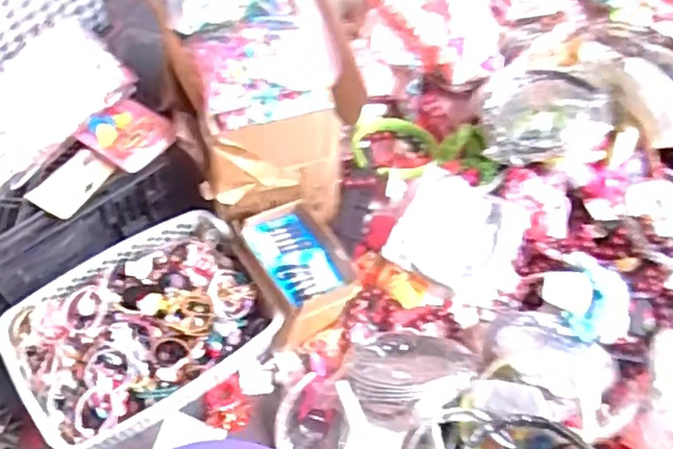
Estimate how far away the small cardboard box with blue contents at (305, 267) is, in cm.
81.1
